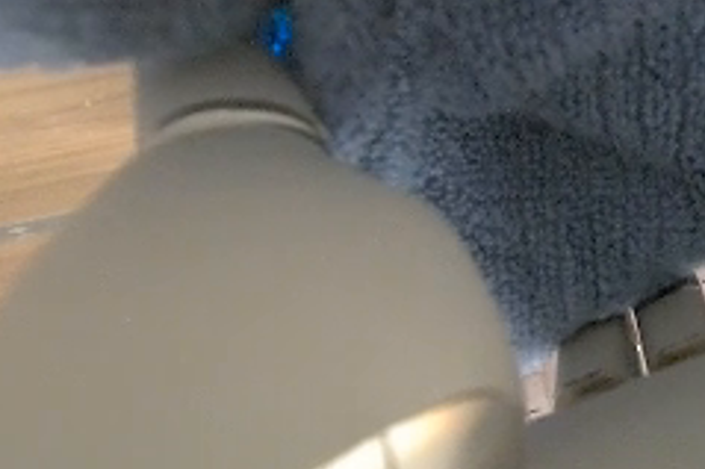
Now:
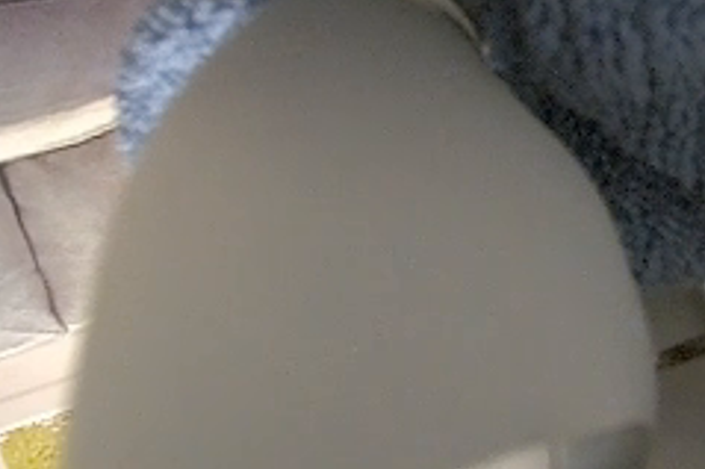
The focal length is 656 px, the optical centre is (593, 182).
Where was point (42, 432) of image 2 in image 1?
out of view
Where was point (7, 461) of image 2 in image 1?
out of view
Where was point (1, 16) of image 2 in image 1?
out of view
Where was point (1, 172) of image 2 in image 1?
out of view
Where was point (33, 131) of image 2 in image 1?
out of view
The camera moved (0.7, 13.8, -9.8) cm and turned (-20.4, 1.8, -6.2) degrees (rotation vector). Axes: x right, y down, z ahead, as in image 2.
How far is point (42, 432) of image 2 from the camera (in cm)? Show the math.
Same point in image 1: out of view, so can't triangulate
Depth by eye ≈ 59.8 cm
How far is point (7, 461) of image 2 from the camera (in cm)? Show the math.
Same point in image 1: out of view, so can't triangulate
Depth by eye ≈ 59.0 cm
